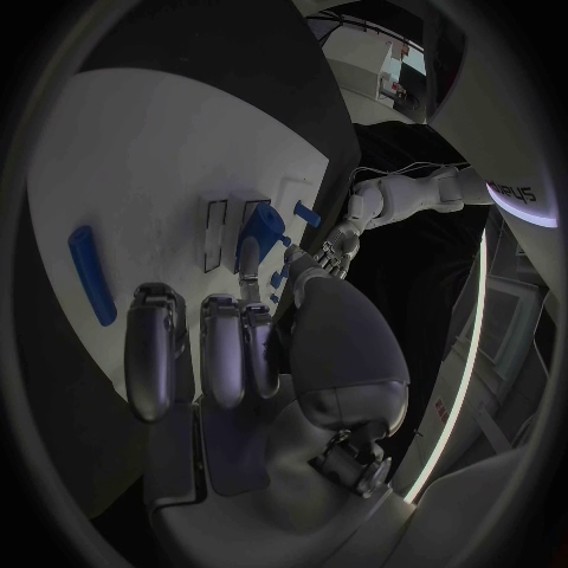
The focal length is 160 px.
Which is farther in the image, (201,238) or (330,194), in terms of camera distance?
(330,194)

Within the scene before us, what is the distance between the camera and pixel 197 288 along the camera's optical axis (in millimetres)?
153

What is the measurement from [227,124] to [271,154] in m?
0.07

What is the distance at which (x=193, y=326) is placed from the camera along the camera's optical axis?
157 millimetres

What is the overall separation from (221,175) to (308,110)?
0.467 feet

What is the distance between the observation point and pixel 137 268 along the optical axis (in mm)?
86

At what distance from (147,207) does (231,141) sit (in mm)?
75

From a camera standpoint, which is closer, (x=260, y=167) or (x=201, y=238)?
(x=201, y=238)

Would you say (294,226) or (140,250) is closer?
(140,250)

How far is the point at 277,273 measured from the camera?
309mm

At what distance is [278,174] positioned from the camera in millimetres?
176

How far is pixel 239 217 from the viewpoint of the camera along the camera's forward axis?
138mm

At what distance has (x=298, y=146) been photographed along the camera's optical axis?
0.18 metres

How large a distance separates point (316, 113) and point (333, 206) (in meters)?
0.36

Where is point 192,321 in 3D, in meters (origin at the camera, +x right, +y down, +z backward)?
(-0.095, 0.033, -0.157)

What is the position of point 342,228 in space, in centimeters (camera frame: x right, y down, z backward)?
(16.7, -11.5, -39.6)

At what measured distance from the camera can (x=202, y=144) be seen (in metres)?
0.09

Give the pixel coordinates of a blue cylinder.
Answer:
(90, 276)
